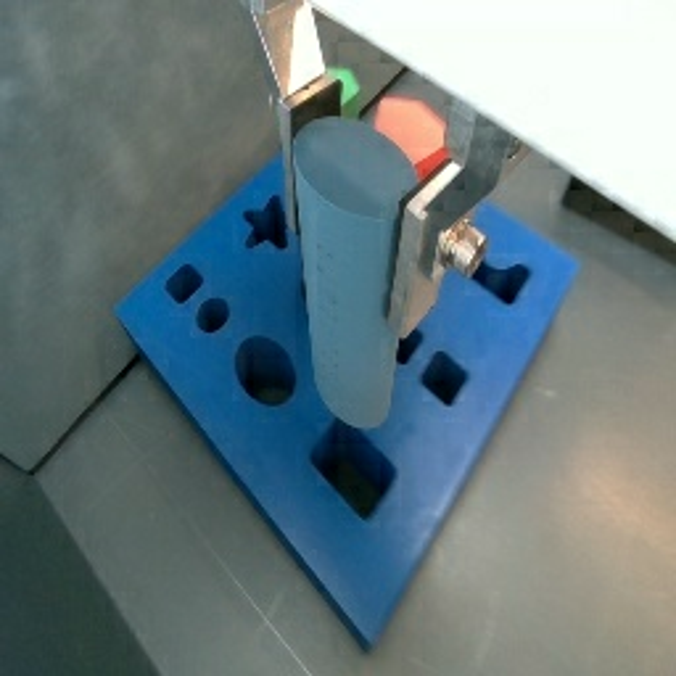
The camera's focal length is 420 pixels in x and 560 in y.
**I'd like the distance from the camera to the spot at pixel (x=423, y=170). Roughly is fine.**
10 inches

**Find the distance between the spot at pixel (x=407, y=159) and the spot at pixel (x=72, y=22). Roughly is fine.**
12 inches

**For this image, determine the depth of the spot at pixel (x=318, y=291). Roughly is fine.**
6 inches

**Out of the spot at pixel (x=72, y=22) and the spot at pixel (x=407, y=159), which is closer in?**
The spot at pixel (x=407, y=159)

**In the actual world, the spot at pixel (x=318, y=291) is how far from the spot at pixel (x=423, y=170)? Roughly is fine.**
6 inches

